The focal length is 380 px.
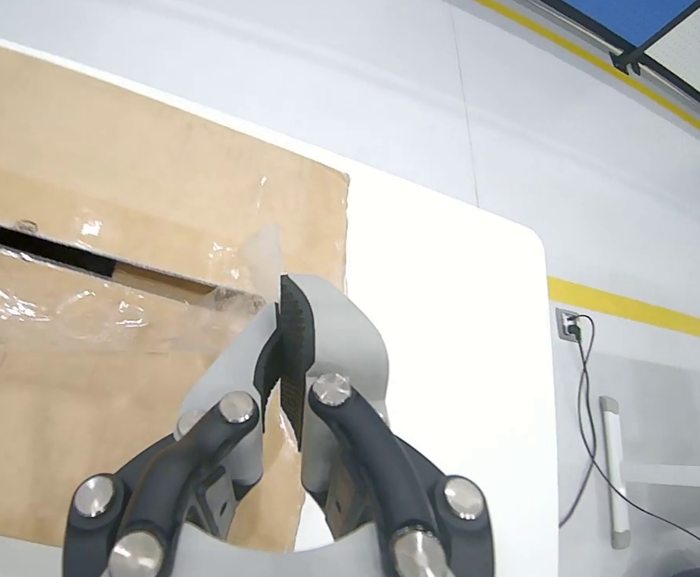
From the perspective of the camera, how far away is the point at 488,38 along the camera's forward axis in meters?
1.891

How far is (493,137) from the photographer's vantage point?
164.6 cm

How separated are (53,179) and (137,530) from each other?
210mm

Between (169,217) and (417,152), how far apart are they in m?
1.336

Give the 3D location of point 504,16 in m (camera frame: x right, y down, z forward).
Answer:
(0.806, -1.397, 2.030)

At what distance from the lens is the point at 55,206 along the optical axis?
0.185 m

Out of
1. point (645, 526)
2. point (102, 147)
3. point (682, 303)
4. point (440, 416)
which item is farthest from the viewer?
point (682, 303)

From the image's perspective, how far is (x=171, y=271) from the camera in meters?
0.200

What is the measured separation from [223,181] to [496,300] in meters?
0.404

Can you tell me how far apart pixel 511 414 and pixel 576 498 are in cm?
102.0

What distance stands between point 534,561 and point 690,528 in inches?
60.57

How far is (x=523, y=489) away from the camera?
457 mm

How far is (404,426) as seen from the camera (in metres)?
0.415

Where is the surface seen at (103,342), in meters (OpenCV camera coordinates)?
(-0.123, 0.029, 0.174)

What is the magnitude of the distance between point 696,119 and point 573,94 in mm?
1305

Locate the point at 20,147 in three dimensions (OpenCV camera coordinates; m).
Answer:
(-0.186, -0.079, 0.187)

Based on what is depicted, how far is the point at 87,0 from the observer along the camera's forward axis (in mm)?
1044

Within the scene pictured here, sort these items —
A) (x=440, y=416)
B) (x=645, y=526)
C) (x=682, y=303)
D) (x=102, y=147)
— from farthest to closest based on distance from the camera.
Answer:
(x=682, y=303)
(x=645, y=526)
(x=440, y=416)
(x=102, y=147)

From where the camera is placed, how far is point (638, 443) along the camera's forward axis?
1.457 meters

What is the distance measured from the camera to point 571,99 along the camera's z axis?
202.6 cm

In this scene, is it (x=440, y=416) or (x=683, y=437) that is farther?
(x=683, y=437)

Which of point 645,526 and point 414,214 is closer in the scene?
point 414,214

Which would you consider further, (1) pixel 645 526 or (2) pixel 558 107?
(2) pixel 558 107
